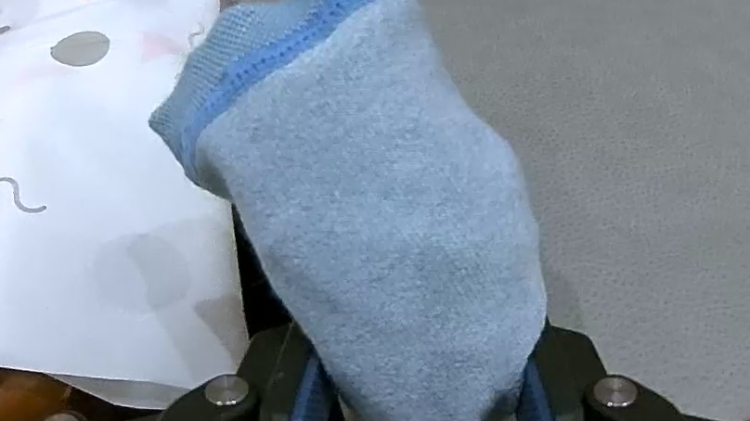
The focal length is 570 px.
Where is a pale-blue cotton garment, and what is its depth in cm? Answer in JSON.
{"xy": [384, 210], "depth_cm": 8.5}
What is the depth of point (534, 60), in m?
0.25
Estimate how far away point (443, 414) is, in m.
0.08
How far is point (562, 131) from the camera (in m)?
0.21
